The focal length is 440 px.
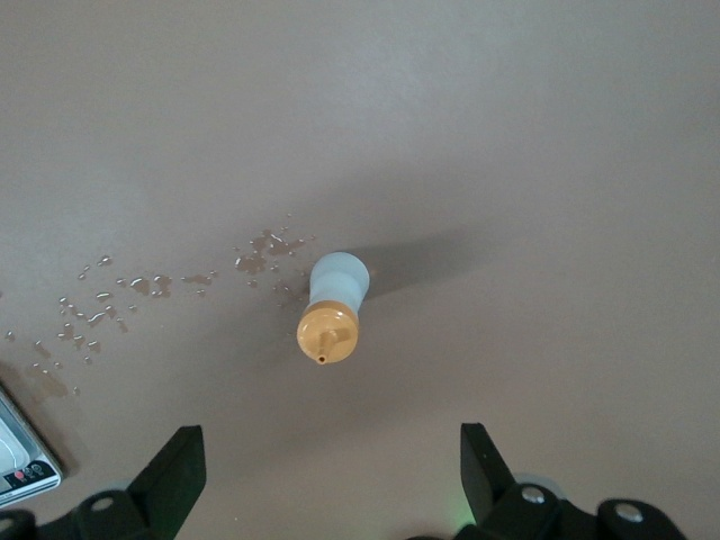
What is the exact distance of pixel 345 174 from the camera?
49.5cm

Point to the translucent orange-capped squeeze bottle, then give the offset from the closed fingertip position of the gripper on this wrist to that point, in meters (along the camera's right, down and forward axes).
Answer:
(331, 307), offset (-0.016, -0.029, 0.215)

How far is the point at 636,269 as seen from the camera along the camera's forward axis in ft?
1.71

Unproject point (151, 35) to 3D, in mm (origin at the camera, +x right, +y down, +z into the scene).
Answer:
(-223, -250, 456)

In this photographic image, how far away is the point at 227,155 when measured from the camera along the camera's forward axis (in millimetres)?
492

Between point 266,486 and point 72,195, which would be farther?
point 266,486

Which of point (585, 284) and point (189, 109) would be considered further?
point (585, 284)

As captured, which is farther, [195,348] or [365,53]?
[195,348]

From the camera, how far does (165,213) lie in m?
0.51

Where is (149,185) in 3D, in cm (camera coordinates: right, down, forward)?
(-24.9, -10.1, 50.4)

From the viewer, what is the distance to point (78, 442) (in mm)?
616

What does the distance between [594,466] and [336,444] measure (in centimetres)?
36.3

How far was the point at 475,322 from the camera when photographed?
0.55 metres

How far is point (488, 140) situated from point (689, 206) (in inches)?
9.72

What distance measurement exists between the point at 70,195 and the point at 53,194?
0.066 ft

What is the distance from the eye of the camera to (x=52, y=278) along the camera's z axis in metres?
0.54

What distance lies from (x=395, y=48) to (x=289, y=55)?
0.11m

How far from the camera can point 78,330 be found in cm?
56.3
